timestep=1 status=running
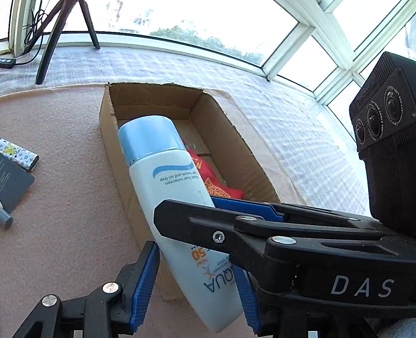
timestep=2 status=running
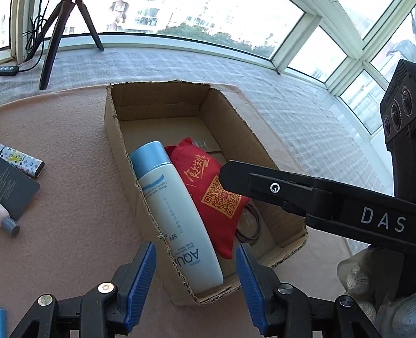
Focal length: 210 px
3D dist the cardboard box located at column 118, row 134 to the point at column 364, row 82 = 162.0 centimetres
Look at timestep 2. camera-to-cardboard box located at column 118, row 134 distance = 19.0 centimetres
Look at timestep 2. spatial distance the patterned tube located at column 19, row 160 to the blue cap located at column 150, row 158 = 16.1 centimetres
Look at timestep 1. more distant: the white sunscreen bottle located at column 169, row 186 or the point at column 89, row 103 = The point at column 89, row 103
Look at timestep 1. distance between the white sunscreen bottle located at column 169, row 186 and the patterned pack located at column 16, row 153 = 20.7 centimetres
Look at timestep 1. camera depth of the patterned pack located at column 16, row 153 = 17.0 centimetres
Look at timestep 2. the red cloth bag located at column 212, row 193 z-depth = 20.7 centimetres
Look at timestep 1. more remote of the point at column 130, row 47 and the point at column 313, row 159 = The point at column 313, row 159
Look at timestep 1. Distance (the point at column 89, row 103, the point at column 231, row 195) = 25.0 centimetres
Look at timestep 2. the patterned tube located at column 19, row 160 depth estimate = 17.5 centimetres
